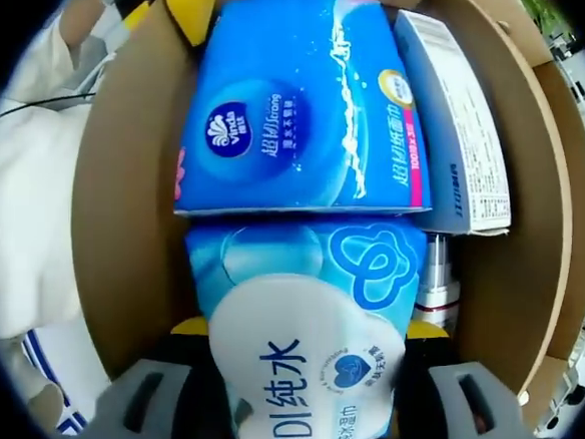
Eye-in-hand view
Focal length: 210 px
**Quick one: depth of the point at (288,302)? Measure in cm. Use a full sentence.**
The distance from the camera to the point at (288,302) is 6.3 cm.

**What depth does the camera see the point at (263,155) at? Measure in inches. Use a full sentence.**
Relative to the camera, the point at (263,155) sits at a depth of 2.4 in.

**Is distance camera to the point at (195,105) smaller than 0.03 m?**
no

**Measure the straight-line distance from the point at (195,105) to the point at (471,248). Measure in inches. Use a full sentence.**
The Euclidean distance from the point at (195,105) to the point at (471,248) measures 5.7 in.

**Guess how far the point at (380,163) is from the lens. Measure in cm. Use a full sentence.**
The point at (380,163) is at a depth of 6.1 cm.

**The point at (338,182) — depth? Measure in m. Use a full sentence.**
The depth of the point at (338,182) is 0.061 m.

